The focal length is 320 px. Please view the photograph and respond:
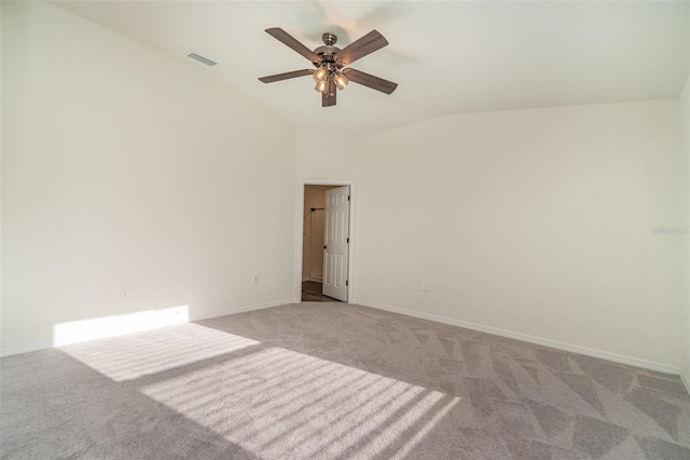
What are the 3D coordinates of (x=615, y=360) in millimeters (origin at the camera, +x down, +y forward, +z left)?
(1306, 3250, -2715)

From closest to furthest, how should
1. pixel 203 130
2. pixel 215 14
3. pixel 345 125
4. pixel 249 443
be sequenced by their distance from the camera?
1. pixel 249 443
2. pixel 215 14
3. pixel 203 130
4. pixel 345 125

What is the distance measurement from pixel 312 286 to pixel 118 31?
204 inches

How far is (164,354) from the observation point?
3092 millimetres

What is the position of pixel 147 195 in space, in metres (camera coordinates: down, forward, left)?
(-0.40, 3.84, 2.35)

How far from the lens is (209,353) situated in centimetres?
314

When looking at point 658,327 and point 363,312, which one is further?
point 363,312

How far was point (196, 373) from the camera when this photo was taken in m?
2.71

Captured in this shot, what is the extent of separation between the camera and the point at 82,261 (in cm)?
336

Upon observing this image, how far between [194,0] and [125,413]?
3.27 meters

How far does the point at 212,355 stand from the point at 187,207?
2.01 metres

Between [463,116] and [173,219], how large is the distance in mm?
4011

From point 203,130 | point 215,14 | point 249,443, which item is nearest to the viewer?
point 249,443

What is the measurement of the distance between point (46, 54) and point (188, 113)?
1363 mm

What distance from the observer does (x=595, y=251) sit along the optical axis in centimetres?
341

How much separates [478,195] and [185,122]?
3.90m

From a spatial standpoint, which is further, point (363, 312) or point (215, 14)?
point (363, 312)

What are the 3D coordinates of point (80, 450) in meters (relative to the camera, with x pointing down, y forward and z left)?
(1.19, 1.74, 1.42)

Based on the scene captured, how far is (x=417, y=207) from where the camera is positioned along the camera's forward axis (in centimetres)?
481

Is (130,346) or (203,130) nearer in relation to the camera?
(130,346)

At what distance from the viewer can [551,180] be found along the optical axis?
12.0 feet

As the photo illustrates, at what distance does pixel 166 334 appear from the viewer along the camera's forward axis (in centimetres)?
369

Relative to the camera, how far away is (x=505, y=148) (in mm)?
3998
